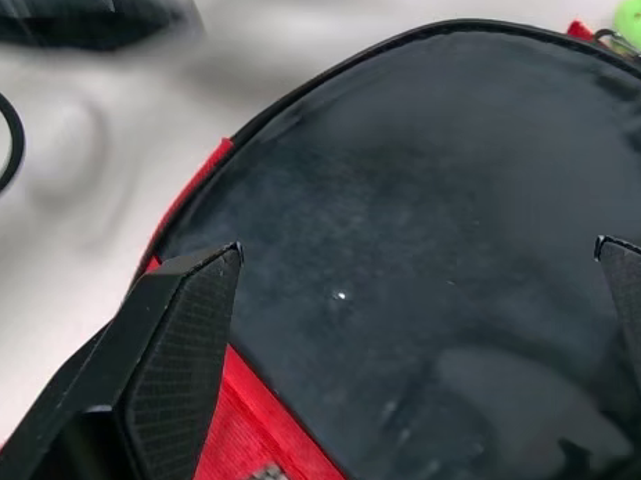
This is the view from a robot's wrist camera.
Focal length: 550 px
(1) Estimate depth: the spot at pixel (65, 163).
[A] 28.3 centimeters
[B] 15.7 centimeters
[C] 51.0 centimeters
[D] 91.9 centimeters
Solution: A
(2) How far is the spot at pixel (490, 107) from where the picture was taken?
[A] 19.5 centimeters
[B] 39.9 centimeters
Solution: A
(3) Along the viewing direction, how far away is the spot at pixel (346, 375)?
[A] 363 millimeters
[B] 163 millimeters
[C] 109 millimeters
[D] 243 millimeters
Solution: B
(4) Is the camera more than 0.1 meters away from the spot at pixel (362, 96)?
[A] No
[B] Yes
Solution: B
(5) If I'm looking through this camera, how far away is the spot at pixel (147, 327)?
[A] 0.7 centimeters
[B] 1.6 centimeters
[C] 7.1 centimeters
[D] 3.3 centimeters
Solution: C
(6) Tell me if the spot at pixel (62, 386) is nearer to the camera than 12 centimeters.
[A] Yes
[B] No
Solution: A
